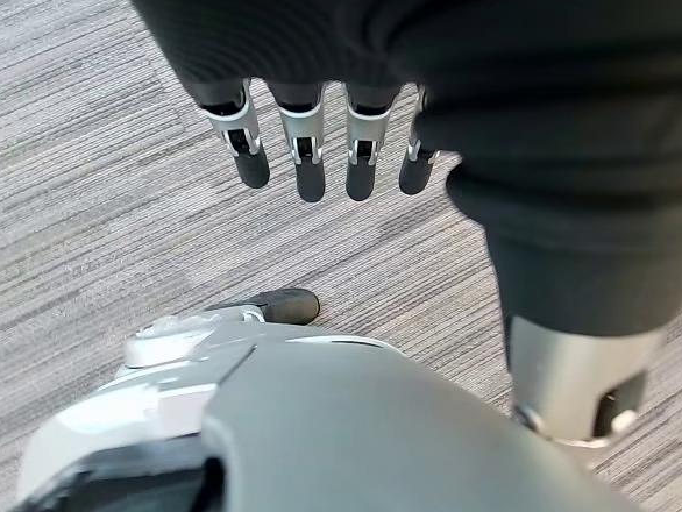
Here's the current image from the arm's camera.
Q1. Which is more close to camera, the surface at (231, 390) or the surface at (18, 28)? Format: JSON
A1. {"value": "surface at (231, 390)"}

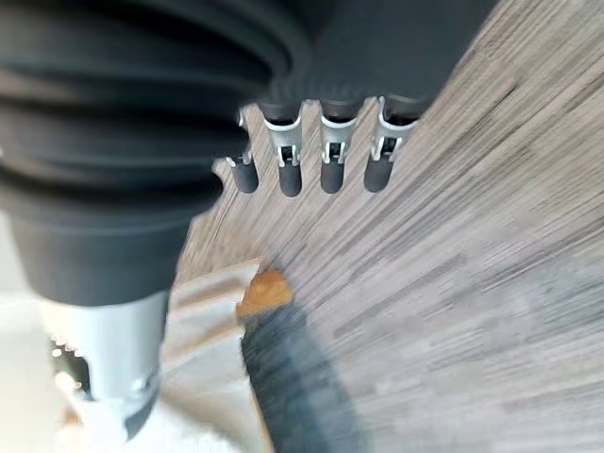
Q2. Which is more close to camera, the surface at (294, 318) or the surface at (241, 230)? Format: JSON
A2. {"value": "surface at (294, 318)"}

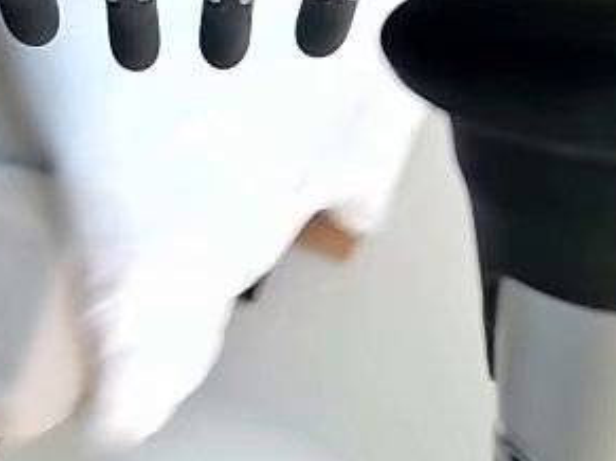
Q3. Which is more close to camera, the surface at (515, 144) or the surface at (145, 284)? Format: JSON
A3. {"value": "surface at (515, 144)"}

